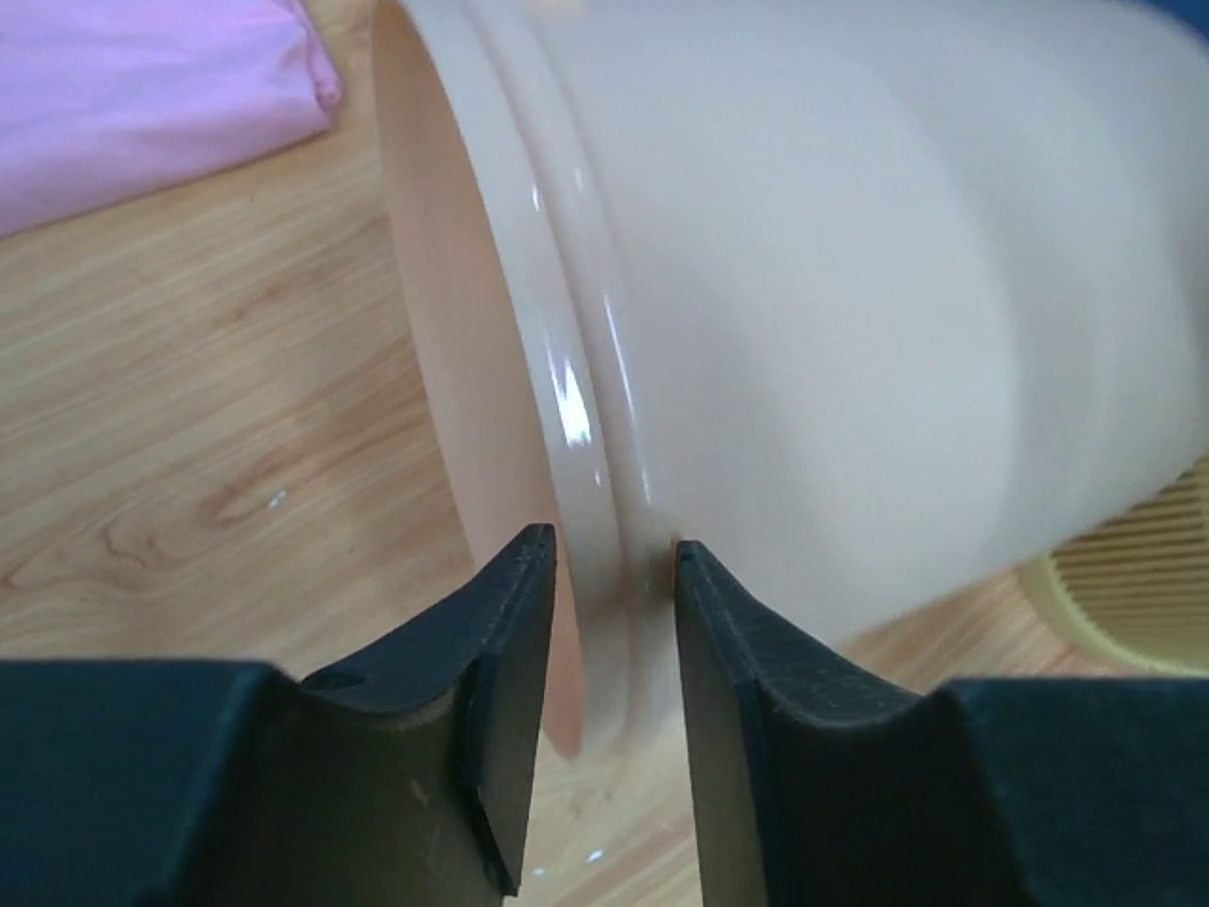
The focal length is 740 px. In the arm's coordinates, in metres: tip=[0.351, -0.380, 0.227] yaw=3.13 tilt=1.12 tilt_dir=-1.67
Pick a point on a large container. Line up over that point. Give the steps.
Large container: pixel (820, 288)
Spot straight below the gripper: (612, 551)
Error right in the picture ≈ 0.039 m
Error up in the picture ≈ 0.053 m
Picture right, in the arm's axes = (cos(yaw), sin(yaw)) = (cos(3.13), sin(3.13)) = (-1.000, 0.012)
Picture up, in the arm's axes = (-sin(yaw), cos(yaw)) = (-0.012, -1.000)
Move = error right × picture right + error up × picture up = 0.039 × (-1.000, 0.012) + 0.053 × (-0.012, -1.000) = (-0.040, -0.053) m
Target = tip + move = (0.351, -0.380) + (-0.040, -0.053) = (0.311, -0.433) m
Length of the move = √((-0.040)² + (-0.053)²) = 0.066 m
Lined up to begin with (within 0.02 m)? 0.066 ≥ 0.02, so no
